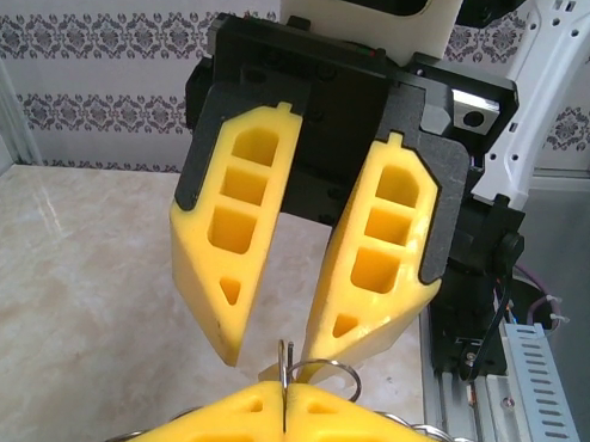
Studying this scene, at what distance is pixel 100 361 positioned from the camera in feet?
1.59

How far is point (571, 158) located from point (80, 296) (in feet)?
2.41

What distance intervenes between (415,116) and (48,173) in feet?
2.72

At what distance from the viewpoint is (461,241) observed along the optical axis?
43.7cm

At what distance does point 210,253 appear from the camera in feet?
0.37

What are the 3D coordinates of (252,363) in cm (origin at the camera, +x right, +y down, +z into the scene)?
(-4.4, 14.7, 47.7)

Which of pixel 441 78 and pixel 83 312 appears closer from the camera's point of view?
pixel 441 78

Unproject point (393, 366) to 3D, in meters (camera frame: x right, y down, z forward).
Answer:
(0.099, 0.146, 0.470)

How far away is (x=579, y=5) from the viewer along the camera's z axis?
0.40 m

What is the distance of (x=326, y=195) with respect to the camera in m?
0.17

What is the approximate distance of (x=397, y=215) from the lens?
12.1 cm

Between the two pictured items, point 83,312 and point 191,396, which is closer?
point 191,396

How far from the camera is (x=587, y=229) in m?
0.64

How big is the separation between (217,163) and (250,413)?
65mm

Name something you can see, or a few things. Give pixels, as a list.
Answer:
- keyring (282,362)

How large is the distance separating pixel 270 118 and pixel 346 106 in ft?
0.09

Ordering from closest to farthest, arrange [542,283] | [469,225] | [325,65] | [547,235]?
[325,65], [469,225], [542,283], [547,235]

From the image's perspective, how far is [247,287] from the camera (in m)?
0.11
